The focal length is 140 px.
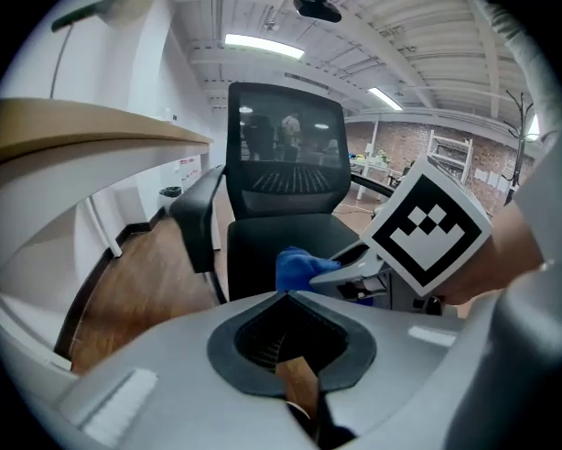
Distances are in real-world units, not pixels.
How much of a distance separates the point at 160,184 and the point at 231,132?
4.932 feet

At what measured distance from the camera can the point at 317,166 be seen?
0.507m

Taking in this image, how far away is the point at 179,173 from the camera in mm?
1767

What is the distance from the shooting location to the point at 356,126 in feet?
13.939

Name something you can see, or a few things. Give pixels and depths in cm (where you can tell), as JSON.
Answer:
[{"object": "white ceiling", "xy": [428, 49]}, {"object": "brick wall", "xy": [394, 141], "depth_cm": 325.6}]

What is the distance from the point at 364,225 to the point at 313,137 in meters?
1.505

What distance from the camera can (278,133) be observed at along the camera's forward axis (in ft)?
1.461

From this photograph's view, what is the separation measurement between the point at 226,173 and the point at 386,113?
572.1cm

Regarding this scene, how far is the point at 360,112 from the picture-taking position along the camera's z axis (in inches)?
150.57

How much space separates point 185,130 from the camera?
0.248 metres

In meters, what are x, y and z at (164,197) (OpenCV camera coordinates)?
(-1.292, -0.304, 1.257)

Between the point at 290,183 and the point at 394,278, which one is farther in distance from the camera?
the point at 290,183

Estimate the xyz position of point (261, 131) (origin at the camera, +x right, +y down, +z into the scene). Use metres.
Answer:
(-0.069, -0.323, 0.423)

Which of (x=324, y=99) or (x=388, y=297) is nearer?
(x=388, y=297)

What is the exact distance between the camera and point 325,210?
24.71 inches

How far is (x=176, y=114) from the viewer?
1.831 m

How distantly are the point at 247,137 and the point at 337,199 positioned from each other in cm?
43.8

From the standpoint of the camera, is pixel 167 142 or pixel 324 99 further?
pixel 324 99
